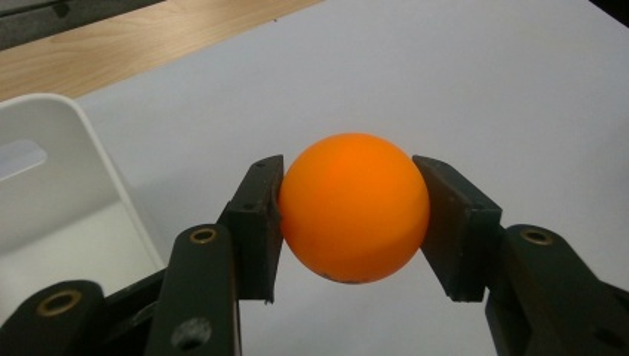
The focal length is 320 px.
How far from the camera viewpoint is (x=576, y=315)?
0.052 meters

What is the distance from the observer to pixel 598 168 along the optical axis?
0.999 ft

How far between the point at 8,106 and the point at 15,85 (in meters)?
0.196

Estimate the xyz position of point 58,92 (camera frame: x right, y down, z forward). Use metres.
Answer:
(-0.233, -0.078, 0.291)

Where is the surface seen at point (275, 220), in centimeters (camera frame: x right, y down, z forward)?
(-1.1, 1.1, 8.8)

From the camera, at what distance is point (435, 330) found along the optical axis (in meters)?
0.221

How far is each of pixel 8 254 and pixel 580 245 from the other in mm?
420

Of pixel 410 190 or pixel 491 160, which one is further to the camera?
pixel 491 160

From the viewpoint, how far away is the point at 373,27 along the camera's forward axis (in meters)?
0.349

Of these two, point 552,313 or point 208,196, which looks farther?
point 208,196

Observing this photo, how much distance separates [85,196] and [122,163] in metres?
0.046

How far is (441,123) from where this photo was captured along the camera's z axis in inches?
11.93

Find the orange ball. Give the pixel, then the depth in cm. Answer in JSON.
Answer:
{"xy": [355, 206], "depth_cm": 8.1}

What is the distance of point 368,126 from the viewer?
0.291 m

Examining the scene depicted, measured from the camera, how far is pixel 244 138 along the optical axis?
0.888 feet

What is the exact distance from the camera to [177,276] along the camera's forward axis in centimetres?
6.1

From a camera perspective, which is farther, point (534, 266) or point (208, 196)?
point (208, 196)

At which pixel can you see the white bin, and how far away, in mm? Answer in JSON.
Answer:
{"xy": [67, 193], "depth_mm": 201}

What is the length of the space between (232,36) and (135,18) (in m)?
0.103
